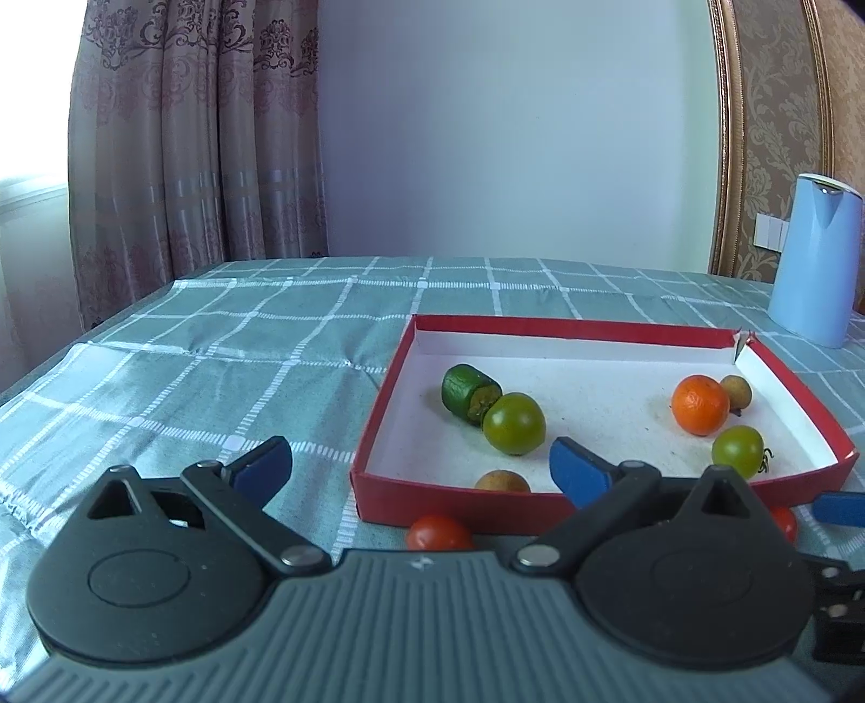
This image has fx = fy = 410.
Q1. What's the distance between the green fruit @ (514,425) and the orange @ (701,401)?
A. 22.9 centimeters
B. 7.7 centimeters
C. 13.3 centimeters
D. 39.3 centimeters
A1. C

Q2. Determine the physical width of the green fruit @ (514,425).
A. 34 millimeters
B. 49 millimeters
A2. A

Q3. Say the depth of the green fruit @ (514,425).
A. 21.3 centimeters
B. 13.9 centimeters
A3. A

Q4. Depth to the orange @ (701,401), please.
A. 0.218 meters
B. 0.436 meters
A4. A

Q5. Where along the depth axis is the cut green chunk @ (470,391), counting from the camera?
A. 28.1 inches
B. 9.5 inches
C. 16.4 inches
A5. B

